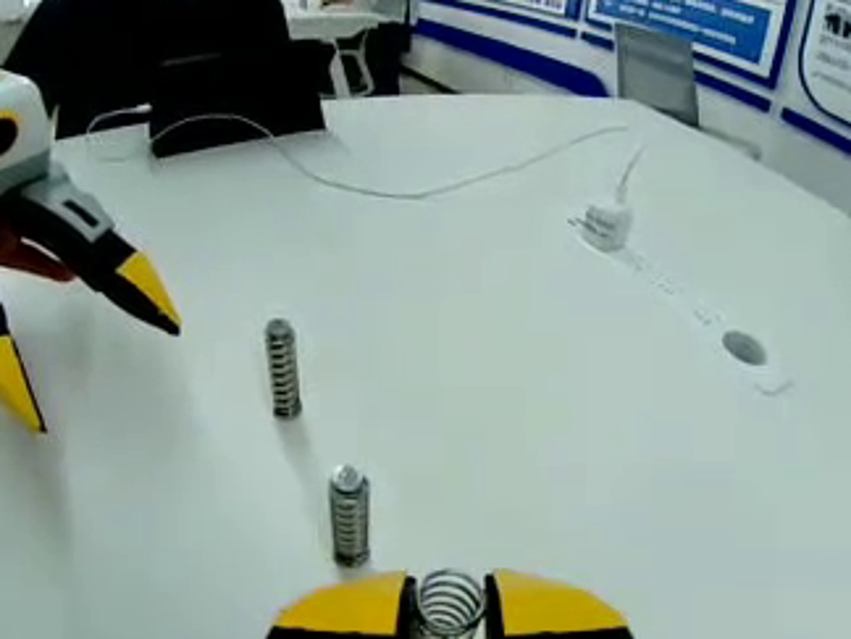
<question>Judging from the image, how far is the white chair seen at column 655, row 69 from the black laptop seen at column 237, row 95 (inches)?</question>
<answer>67.3 inches.</answer>
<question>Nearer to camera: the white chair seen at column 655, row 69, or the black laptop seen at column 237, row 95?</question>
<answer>The black laptop.</answer>
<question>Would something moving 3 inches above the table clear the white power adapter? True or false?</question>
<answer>True.</answer>
